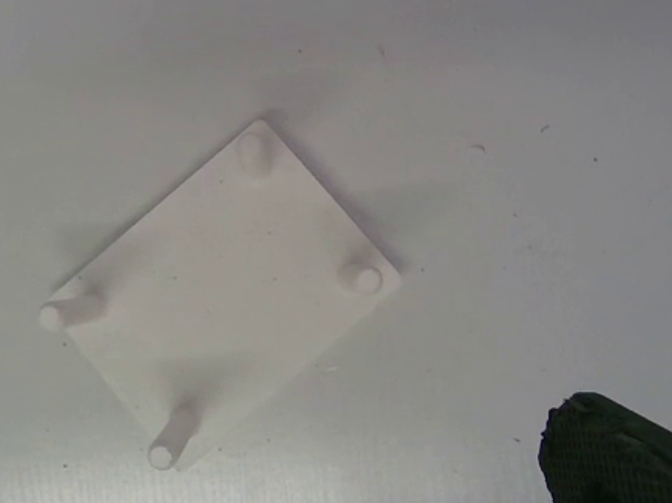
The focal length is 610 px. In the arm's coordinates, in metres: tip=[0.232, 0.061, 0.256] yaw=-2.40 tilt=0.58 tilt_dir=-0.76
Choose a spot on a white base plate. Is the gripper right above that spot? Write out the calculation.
White base plate: at (227, 290)
Going straight down, the gripper lands at: (276, 325)
Offset right in the image ≈ -0.027 m
Offset up in the image ≈ 0.019 m
Image right, in the arm's axes = (cos(yaw), sin(yaw)) = (cos(-2.40), sin(-2.40)) = (-0.737, -0.675)
Image up, in the arm's axes = (-sin(yaw), cos(yaw)) = (0.675, -0.737)
Move = offset right × image right + offset up × image up = -0.027 × (-0.737, -0.675) + 0.019 × (0.675, -0.737) = (0.033, 0.004) m
Goal = tip + move = (0.232, 0.061) + (0.033, 0.004) = (0.265, 0.065) m
Distance to move = √(0.033² + 0.004²) = 0.033 m
Lined up (within 0.02 m)? 0.033 ≥ 0.02, so no
